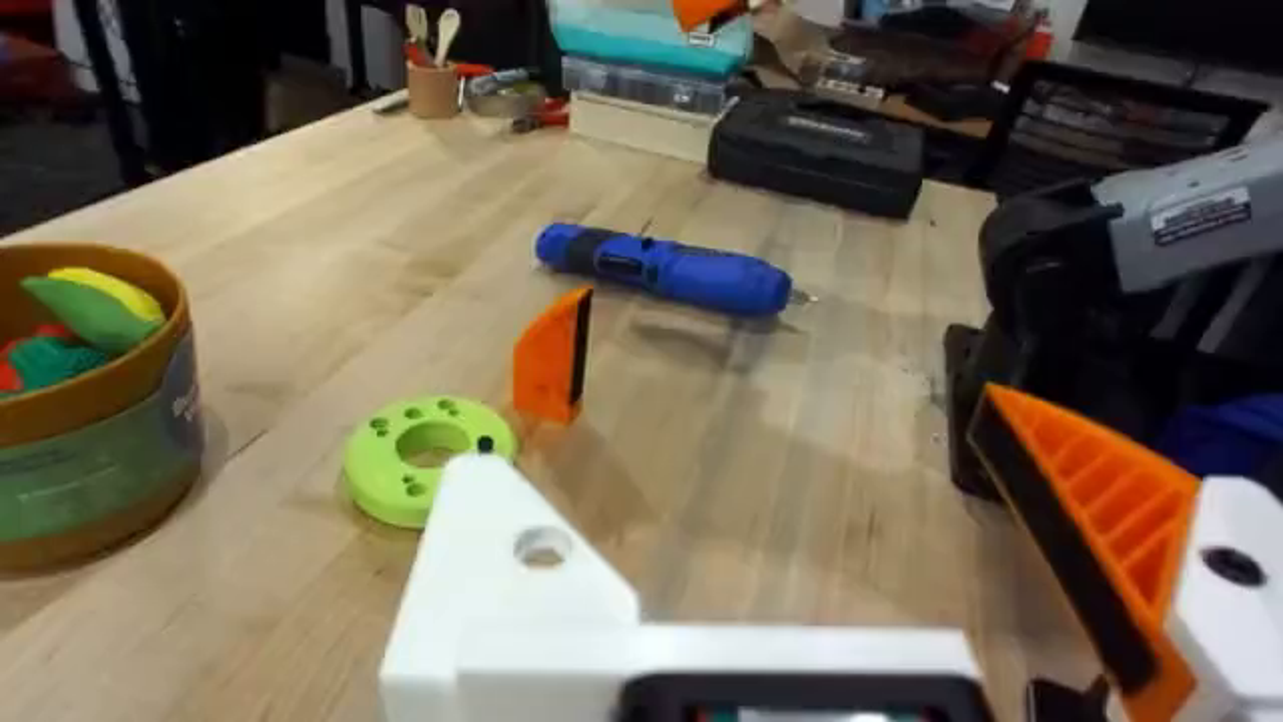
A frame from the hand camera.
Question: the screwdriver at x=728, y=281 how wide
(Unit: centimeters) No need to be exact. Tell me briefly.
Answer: The width across the screwdriver at x=728, y=281 works out to 4 centimeters.

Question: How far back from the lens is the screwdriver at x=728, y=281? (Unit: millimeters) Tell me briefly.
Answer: From the lens, the screwdriver at x=728, y=281 is about 549 millimeters away.

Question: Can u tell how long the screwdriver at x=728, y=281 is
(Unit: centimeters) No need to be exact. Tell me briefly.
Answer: Along its longest axis, the screwdriver at x=728, y=281 measures 23 centimeters.

